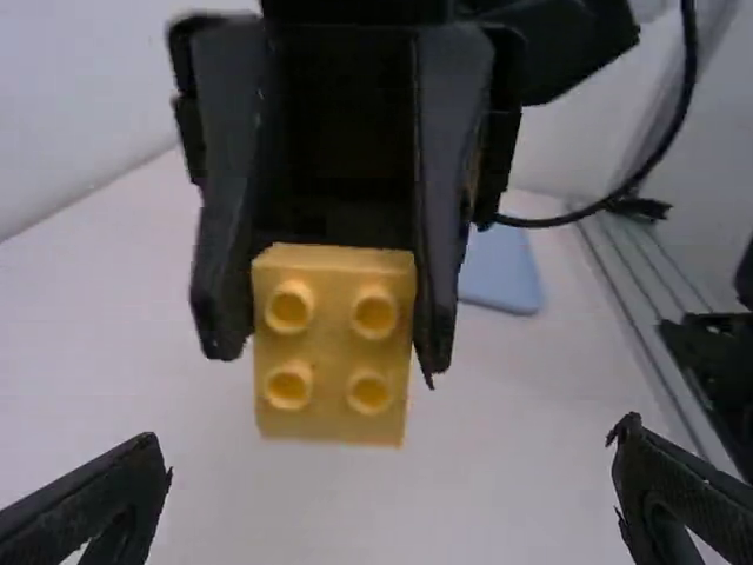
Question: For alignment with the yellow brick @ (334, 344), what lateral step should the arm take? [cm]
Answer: left 1.0 cm

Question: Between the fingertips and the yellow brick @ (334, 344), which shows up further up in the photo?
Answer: the yellow brick @ (334, 344)

